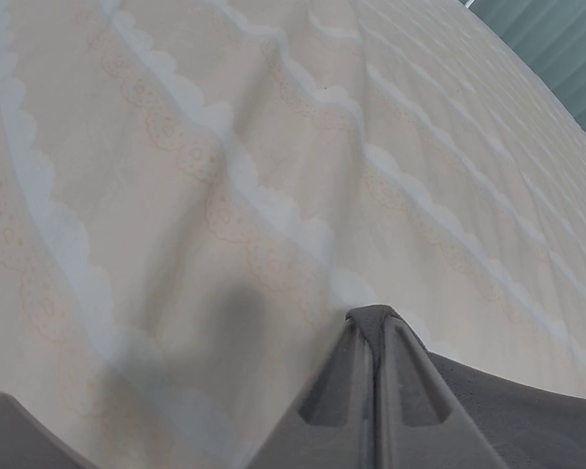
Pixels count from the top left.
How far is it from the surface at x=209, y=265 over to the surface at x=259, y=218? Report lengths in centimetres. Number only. 3
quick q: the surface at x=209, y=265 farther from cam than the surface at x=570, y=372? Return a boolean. False
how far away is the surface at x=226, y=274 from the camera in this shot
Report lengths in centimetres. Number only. 10
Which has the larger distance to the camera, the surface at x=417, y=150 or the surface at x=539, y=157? surface at x=539, y=157
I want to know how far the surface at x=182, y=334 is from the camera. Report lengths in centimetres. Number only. 9
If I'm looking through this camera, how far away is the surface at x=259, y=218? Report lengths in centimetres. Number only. 11
